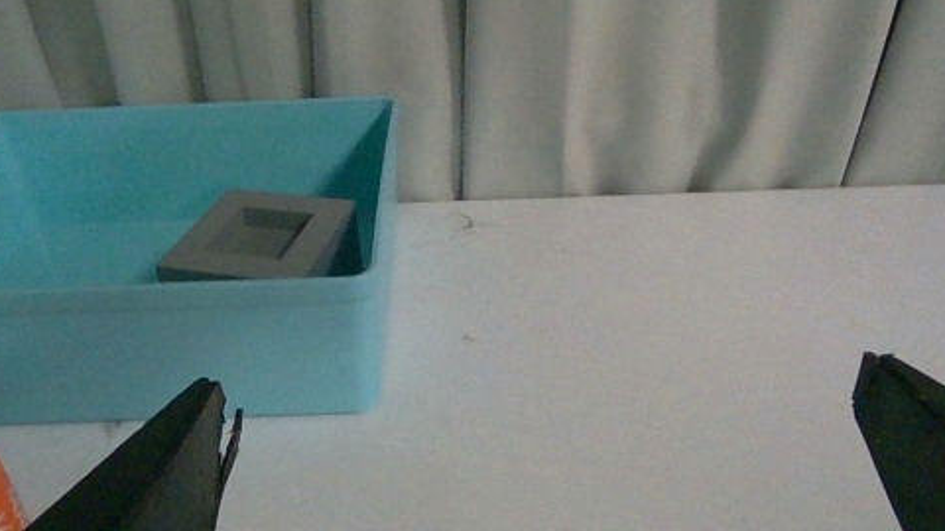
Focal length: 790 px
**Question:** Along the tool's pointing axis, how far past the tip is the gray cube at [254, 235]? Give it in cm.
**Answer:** 34 centimeters

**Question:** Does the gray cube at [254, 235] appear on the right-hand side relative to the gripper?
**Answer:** No

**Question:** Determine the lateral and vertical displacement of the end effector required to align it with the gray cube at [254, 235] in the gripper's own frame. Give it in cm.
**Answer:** 13 centimeters to the left / 19 centimeters down

